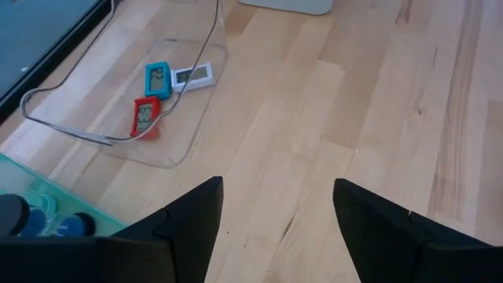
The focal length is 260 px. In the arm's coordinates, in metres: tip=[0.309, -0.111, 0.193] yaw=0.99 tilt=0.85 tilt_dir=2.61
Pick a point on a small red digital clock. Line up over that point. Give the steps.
Small red digital clock: at (147, 104)
Going straight down, the gripper lands at: (273, 246)
Error right in the picture ≈ -0.179 m
Error up in the picture ≈ 0.194 m
Picture right, in the arm's axes = (cos(yaw), sin(yaw)) = (cos(0.99), sin(0.99)) = (0.549, 0.836)
Picture up, in the arm's axes = (-sin(yaw), cos(yaw)) = (-0.836, 0.549)
Move = error right × picture right + error up × picture up = -0.179 × (0.549, 0.836) + 0.194 × (-0.836, 0.549) = (-0.260, -0.043) m
Target = tip + move = (0.309, -0.111) + (-0.260, -0.043) = (0.049, -0.154) m
Length of the move = √((-0.260)² + (-0.043)²) = 0.264 m
Lined up already (within 0.02 m)? 0.264 ≥ 0.02, so no
